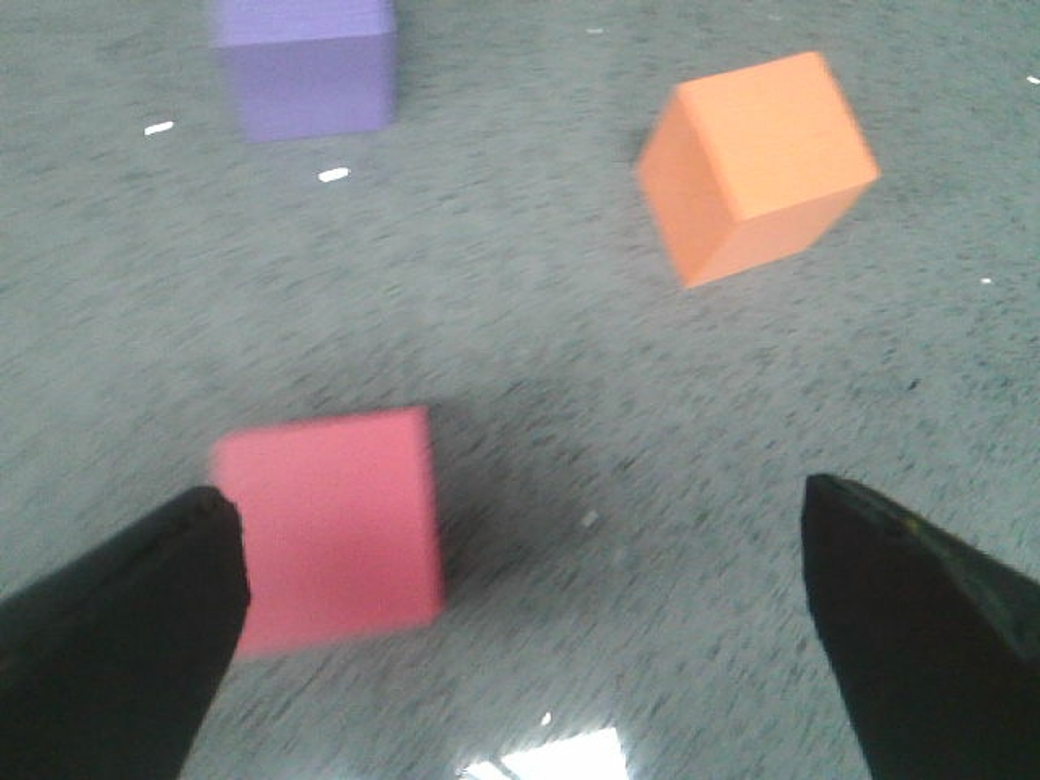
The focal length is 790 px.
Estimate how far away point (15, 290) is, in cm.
30.5
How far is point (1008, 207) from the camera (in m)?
0.375
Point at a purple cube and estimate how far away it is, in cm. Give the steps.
Position in the image: (309, 70)
Endpoints: (226, 70), (394, 70)
Size in the image = 394 - 226 = 168 px
Actual size ≈ 6.1 cm
Depth = focal length × actual size / size in the image = 790 × 6.1 / 168 = 28.7 cm
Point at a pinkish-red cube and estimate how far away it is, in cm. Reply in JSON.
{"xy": [333, 525], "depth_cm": 23.3}
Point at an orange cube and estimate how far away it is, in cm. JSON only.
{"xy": [758, 161], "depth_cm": 29.3}
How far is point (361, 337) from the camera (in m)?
0.315
